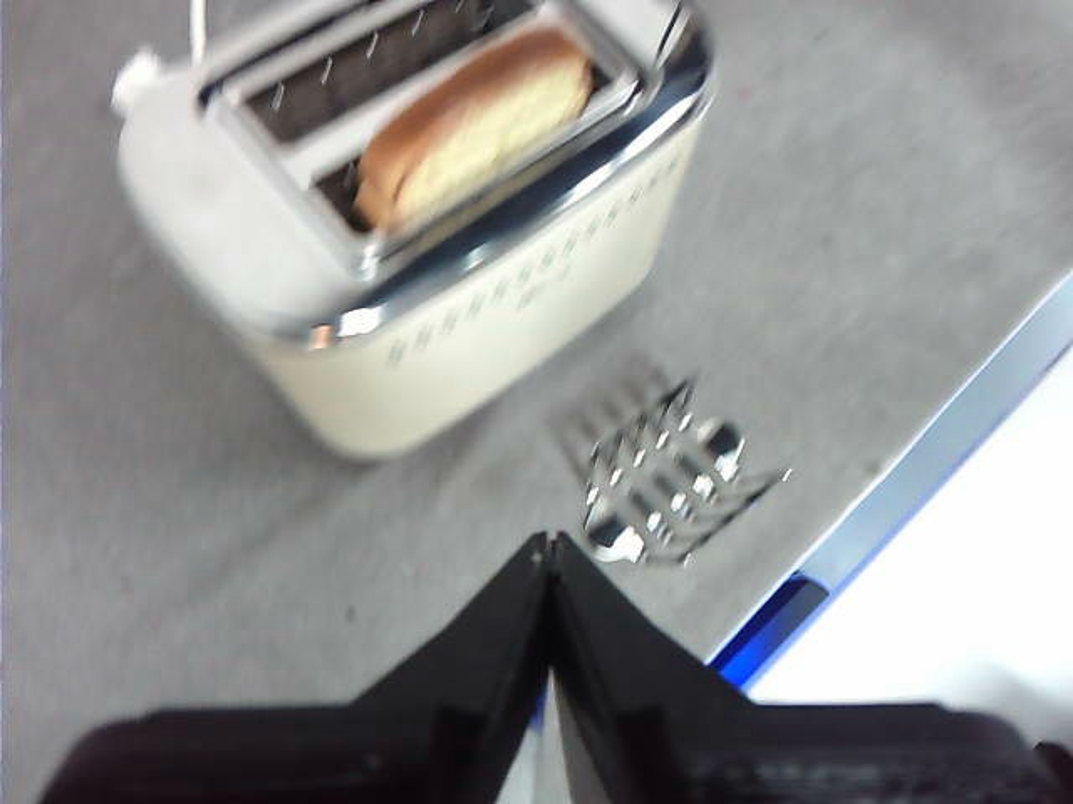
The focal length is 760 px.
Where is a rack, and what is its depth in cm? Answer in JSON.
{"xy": [663, 476], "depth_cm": 45.8}
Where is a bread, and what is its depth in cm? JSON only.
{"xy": [476, 126], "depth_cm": 29.1}
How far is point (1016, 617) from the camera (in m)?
0.443
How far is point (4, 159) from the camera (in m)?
0.517
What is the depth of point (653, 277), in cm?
50.8
